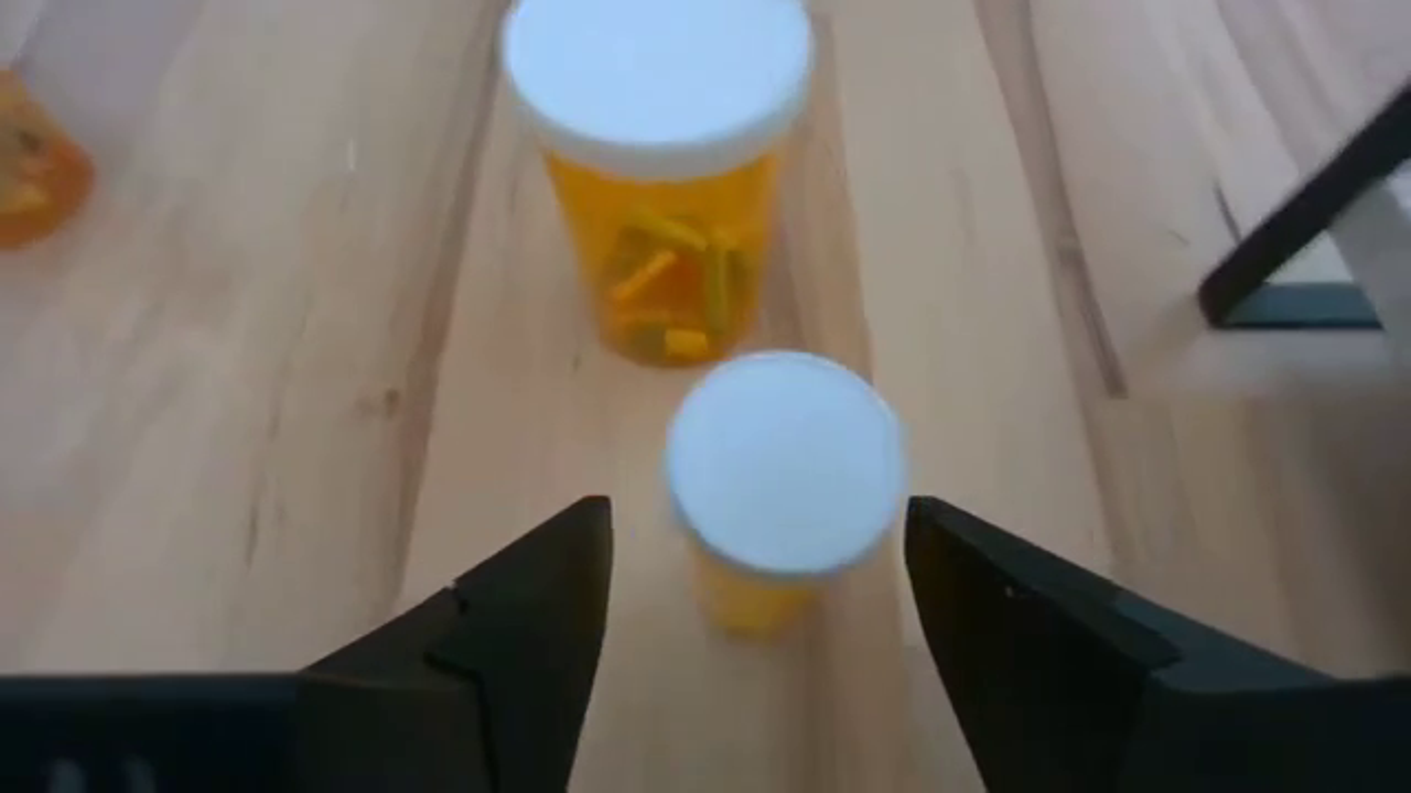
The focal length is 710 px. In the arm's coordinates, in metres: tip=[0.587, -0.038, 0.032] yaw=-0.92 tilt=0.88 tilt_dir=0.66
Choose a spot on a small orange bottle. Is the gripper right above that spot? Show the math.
Small orange bottle: pixel (783, 483)
Where the gripper would land: (770, 521)
Offset right in the image: about -0.001 m
Offset up in the image: about -0.008 m, after correcting for the viewing angle (in raw pixels, the point is above the landing spot)
Image right, in the arm's axes = (cos(yaw), sin(yaw)) = (cos(-0.92), sin(-0.92)) = (0.606, -0.796)
Image up, in the arm's axes = (-sin(yaw), cos(yaw)) = (0.796, 0.606)
Move = offset right * image right + offset up * image up = -0.001 * (0.606, -0.796) + (-0.008) * (0.796, 0.606) = (-0.007, -0.004) m
Goal = tip + move = (0.587, -0.038) + (-0.007, -0.004) = (0.580, -0.042) m
Length of the move = sqrt((-0.007)^2 + (-0.004)^2) = 0.008 m
Lined up (within 0.02 m)? 0.008 < 0.02, so yes
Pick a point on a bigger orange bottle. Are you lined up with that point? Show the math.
Bigger orange bottle: pixel (655, 133)
Where the gripper would land: (770, 521)
Offset right in the image: about -0.016 m
Offset up in the image: about 0.040 m
Image right, in the arm's axes = (cos(yaw), sin(yaw)) = (cos(-0.92), sin(-0.92)) = (0.606, -0.796)
Image up, in the arm's axes = (-sin(yaw), cos(yaw)) = (0.796, 0.606)
Move = offset right * image right + offset up * image up = -0.016 * (0.606, -0.796) + 0.040 * (0.796, 0.606) = (0.022, 0.037) m
Goal = tip + move = (0.587, -0.038) + (0.022, 0.037) = (0.609, -0.001) m
Length of the move = sqrt(0.022^2 + 0.037^2) = 0.043 m
Lined up (within 0.02 m)? 0.043 >= 0.02, so no
